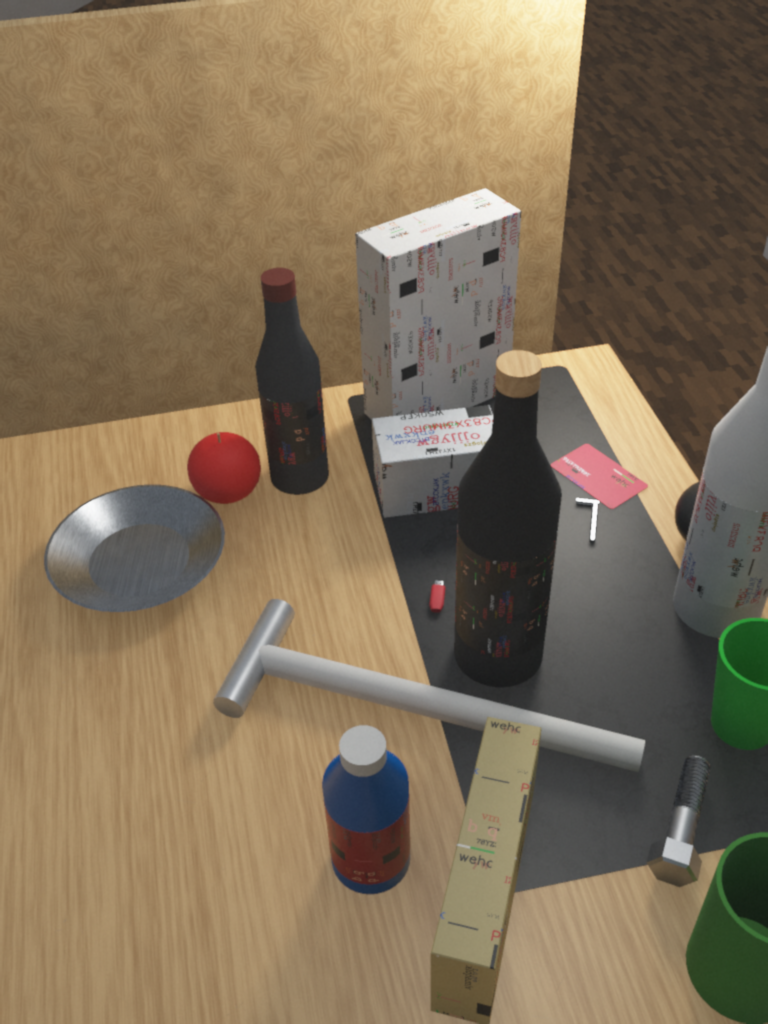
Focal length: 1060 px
* **3D dist the point at column 583, row 238 to the plug @ column 437, row 596 (centimeters):** 222.1
* **range to the hammer @ column 401, row 694 (centimeters):** 85.2
* **the point at column 699, row 847 distance from viewpoint (centimeters):** 77.4
* **the box @ column 484, row 873 camera depth (centimeters):** 67.1
* **deeper of the plug @ column 437, row 596 and the bottle @ column 506, row 537:** plug
* **depth of the point at column 136, row 495 (centimeters):** 104.1
* **the point at column 583, row 238 vs the point at column 313, row 87 farther:** point at column 583, row 238
* **the point at column 477, row 408 depth value (centimeters):** 104.0
